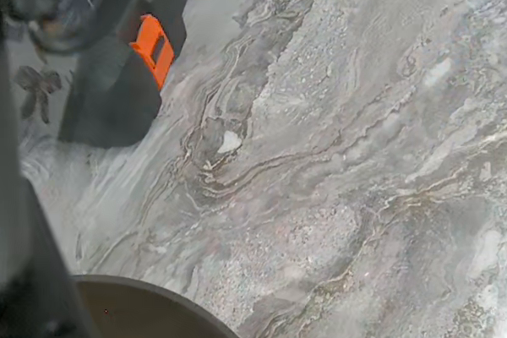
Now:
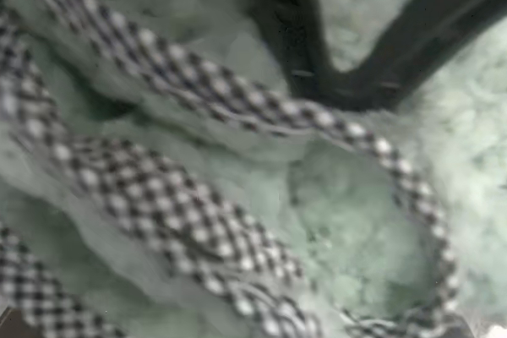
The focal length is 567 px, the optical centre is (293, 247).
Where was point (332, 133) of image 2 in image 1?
moved
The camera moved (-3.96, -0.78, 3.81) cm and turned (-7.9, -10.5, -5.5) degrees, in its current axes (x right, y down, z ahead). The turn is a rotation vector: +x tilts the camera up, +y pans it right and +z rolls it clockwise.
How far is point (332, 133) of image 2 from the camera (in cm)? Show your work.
Match in image 1: it moved, so can't triangulate
Estimated depth: about 9.9 cm
